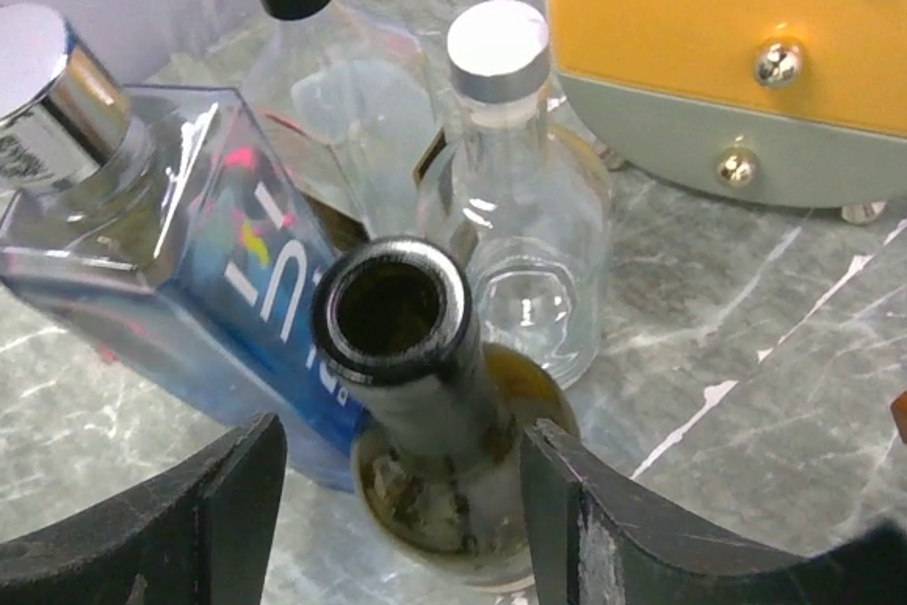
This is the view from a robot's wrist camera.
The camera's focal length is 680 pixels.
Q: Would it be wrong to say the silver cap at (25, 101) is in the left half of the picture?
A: No
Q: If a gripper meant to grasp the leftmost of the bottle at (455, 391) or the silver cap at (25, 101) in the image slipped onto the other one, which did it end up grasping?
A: The bottle
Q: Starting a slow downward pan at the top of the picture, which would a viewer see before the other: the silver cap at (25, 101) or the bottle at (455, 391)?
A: The silver cap
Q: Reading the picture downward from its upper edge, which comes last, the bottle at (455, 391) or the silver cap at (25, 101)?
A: The bottle
